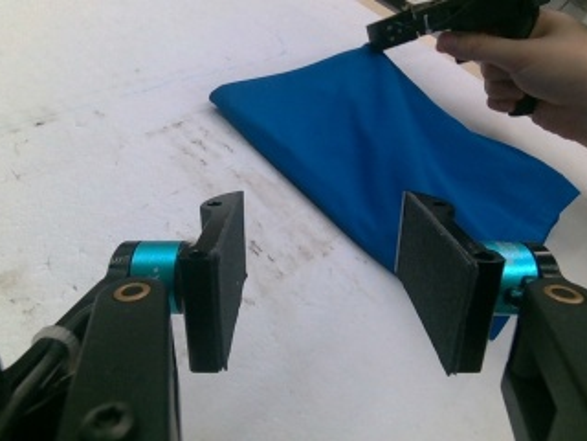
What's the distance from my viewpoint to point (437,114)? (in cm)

Roughly 34.6 cm from the viewpoint.

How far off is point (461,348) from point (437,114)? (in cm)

About 30.3 cm apart.

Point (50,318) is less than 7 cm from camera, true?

no

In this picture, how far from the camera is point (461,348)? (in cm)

8.1 cm or so.

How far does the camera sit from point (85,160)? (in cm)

Somewhere near 20.7 cm.

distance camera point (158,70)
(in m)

The depth is 0.286 m.

